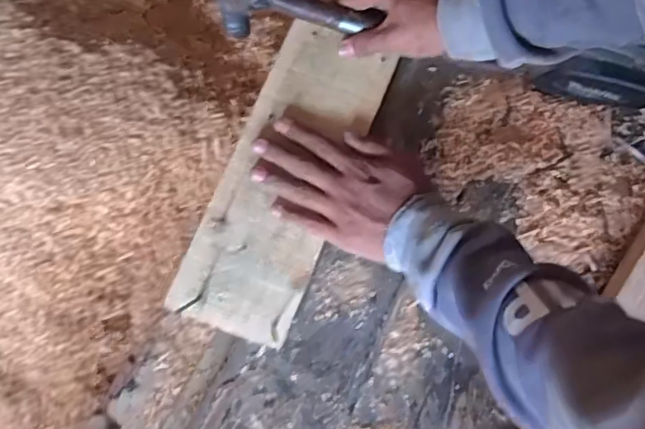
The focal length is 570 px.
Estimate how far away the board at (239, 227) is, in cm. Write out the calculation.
Opposite edges: (339, 34), (214, 329)
Actual span ≈ 28.3 cm
Span in the image = √((339 - 214)² + (329 - 34)²) = 320 px
Depth = focal length · actual span / span in the image = 570 · 28.3 / 320 = 50.4 cm
